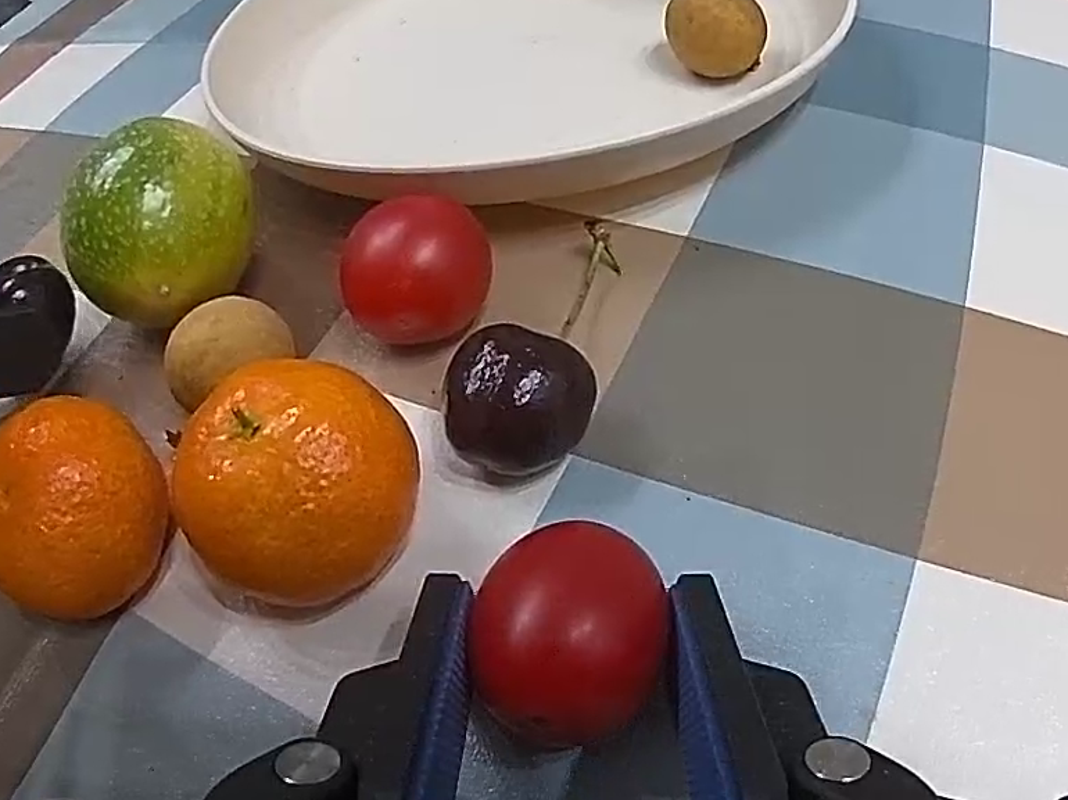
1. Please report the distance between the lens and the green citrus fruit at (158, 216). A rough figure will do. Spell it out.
Sixteen centimetres
